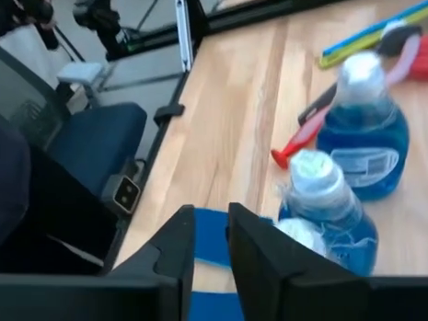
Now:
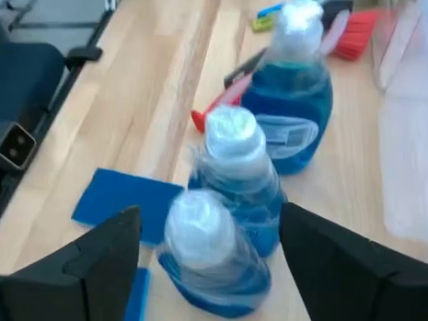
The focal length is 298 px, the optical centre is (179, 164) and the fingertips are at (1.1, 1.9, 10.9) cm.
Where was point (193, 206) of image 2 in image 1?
[290, 231]
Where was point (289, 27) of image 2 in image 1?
[351, 78]
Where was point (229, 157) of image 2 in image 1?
[312, 191]
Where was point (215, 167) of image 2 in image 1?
[302, 200]
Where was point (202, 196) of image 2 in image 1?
[294, 223]
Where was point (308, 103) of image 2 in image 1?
[383, 135]
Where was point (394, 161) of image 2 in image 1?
out of view
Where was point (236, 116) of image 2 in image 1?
[314, 159]
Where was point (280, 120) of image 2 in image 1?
[357, 151]
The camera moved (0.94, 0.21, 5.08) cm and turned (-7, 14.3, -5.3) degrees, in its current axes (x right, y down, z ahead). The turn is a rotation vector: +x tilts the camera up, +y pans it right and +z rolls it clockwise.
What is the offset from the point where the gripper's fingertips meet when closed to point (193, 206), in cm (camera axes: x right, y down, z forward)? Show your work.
Match in image 1: (290, 231)
Lens distortion: small, but the parallax is too slight for a reliable depth
Estimated depth ≈ 11.8 cm
Right of the camera = (x − centre x) × depth ÷ focal length = (193 − 179) × 11.8 ÷ 298 = 0.6 cm
Down from the camera = (y − centre y) × depth ÷ focal length = (206 − 164) × 11.8 ÷ 298 = 1.7 cm
From the fingertips = (right, down, depth) − fingertips = (0.6, 1.7, 11.8) − (1.1, 1.9, 10.9) = (-0.5, -0.2, 0.9) cm
Is that point where the fingertips would close? maybe
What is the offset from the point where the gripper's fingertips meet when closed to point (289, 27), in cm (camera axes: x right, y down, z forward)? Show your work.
Match in image 1: (351, 78)
Lens distortion: small
Without the rotation = (351, 78) rotated by (7, -14.3, 5.3) degrees = (275, 61)
Parallax in y = 61 − 27 = 34 px
Pixels from centre = 61 − 164 = -103 px
Depth = (focal length × move down − pixels from centre × move ahead) ÷ parallax = (298 × 0.21 − (-103) × 5.08) ÷ 34 = (62.58 − (-523.24)) ÷ 34 = 585.82 ÷ 34 = 17.2 cm
Right of the camera = (x − centre x) × depth ÷ focal length = (289 − 179) × 17.2 ÷ 298 = 6.3 cm
Down from the camera = (y − centre y) × depth ÷ focal length = (27 − 164) × 17.2 ÷ 298 = -7.9 cm
From the fingertips = (right, down, depth) − fingertips = (6.3, -7.9, 17.2) − (1.1, 1.9, 10.9) = (5.2, -9.8, 6.3) cm
Is that point where the fingertips would close? no
